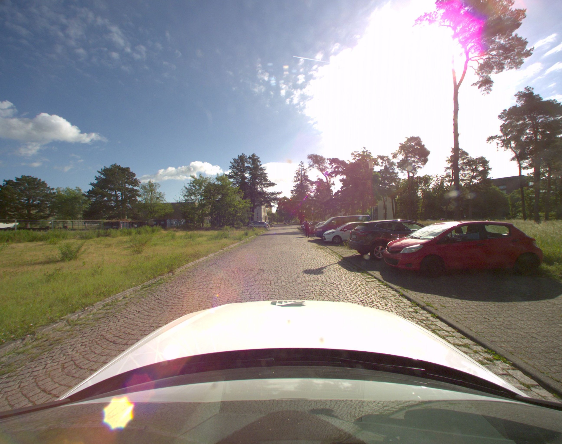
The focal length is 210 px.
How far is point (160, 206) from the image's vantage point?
216ft

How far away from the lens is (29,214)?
63.3 metres

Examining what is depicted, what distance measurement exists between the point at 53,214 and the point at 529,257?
9864 centimetres

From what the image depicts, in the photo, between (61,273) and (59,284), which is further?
(61,273)

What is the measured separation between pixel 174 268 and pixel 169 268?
16 cm

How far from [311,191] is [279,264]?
73.9 meters

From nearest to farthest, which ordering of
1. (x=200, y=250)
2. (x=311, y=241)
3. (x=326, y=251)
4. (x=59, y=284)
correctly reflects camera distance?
(x=59, y=284) < (x=200, y=250) < (x=326, y=251) < (x=311, y=241)

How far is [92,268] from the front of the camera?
23.3 feet

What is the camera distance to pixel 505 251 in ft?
18.7

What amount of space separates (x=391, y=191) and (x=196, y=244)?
70072mm

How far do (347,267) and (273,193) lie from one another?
2164 inches

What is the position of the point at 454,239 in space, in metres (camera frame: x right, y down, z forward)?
(4.55, 0.50, 5.64)

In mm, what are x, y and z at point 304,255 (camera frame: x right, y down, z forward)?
(863, 1500, 9232)

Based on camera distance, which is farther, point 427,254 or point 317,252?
point 317,252

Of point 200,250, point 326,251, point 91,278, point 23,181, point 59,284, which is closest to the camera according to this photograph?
point 59,284

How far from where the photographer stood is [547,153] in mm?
30589

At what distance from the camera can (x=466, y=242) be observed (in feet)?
18.8

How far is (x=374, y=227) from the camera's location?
27.8ft

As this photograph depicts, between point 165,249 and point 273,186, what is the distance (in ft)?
169

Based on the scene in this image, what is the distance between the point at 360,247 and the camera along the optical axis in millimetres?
8545

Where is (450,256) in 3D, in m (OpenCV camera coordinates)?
(4.49, 0.97, 5.72)

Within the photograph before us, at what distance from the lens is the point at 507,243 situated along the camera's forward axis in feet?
18.7

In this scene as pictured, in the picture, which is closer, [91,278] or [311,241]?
[91,278]
